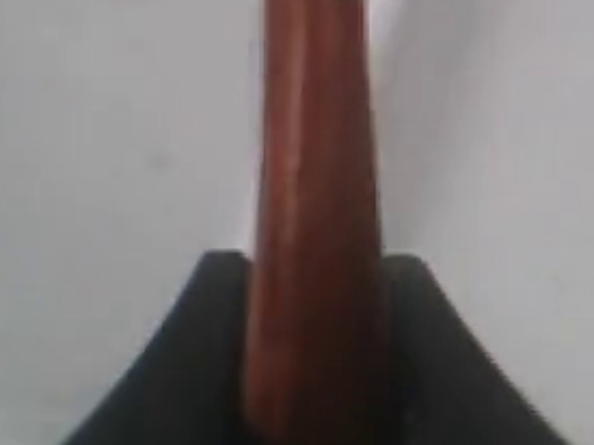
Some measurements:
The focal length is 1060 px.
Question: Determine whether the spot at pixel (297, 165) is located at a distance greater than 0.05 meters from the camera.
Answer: Yes

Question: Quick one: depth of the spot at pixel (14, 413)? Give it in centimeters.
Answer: 22.4 centimeters.

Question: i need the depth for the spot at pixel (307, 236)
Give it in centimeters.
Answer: Somewhere near 9.9 centimeters.

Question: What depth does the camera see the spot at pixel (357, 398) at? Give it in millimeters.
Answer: Approximately 100 millimeters.

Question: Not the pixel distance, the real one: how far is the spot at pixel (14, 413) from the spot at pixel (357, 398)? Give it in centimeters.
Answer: About 14.1 centimeters apart.

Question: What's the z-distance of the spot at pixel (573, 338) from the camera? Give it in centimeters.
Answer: The camera is 26.7 centimeters from the spot at pixel (573, 338).

